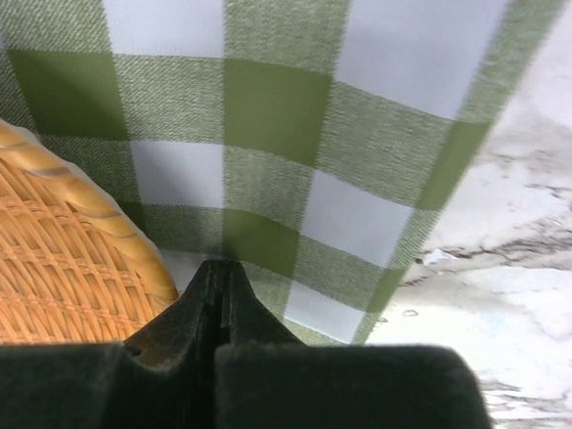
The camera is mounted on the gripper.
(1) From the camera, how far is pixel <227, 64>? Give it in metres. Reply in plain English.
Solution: The distance between the camera and pixel <227, 64> comes out to 0.094m.
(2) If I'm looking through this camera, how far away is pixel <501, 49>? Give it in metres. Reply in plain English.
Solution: Pixel <501, 49> lies at roughly 0.073m from the camera.
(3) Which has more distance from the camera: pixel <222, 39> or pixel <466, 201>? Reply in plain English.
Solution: Comparing how far pixel <466, 201> and pixel <222, 39> are from the camera, the farther is pixel <466, 201>.
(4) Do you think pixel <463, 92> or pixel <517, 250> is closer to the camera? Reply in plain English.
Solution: Of pixel <463, 92> and pixel <517, 250>, the shallower in depth is pixel <463, 92>.
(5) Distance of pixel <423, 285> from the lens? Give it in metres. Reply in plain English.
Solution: The estimated depth of pixel <423, 285> from the camera is 0.161m.
